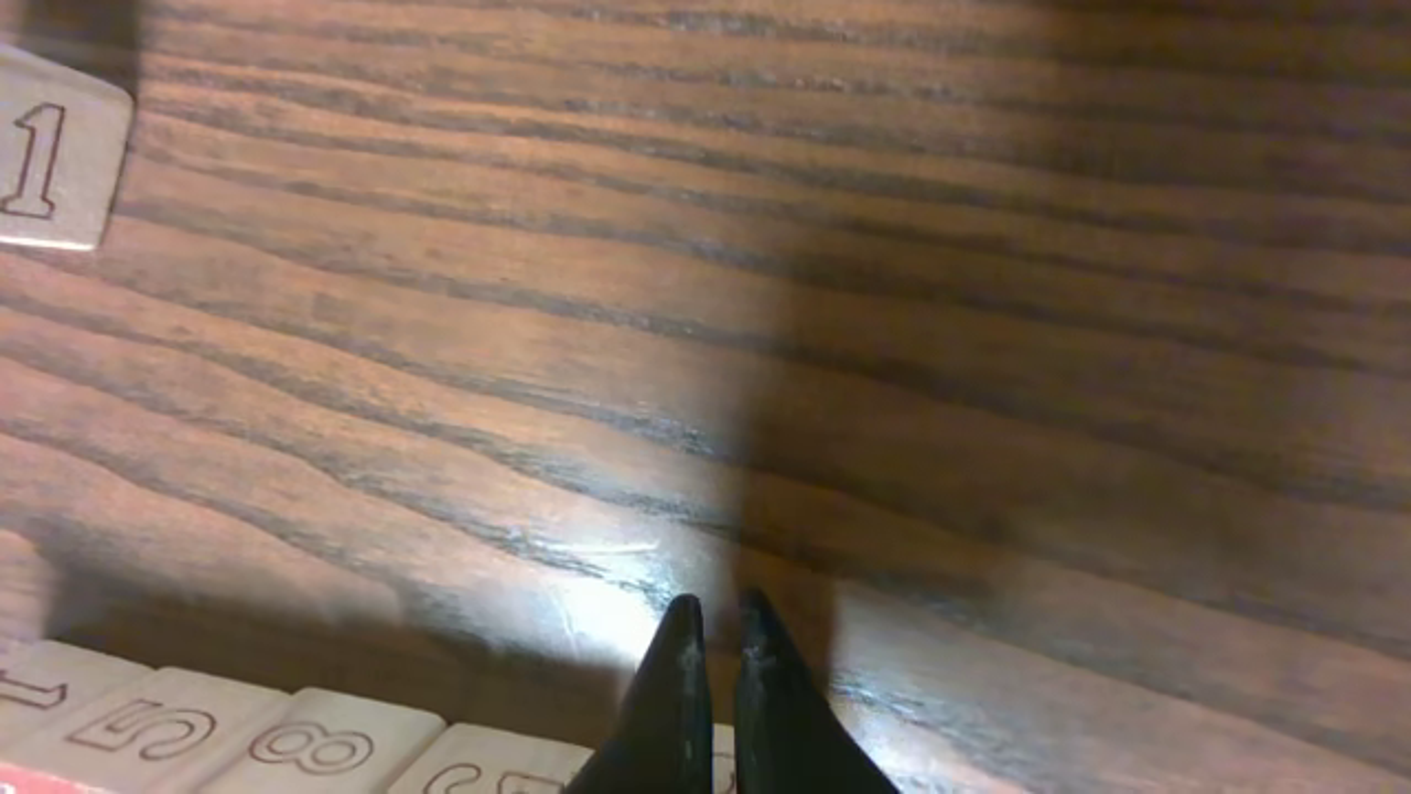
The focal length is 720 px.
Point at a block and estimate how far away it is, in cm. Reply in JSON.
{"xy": [67, 113], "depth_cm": 11.6}
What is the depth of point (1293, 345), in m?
0.09
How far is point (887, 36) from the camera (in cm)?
10.0
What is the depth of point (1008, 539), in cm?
10.2
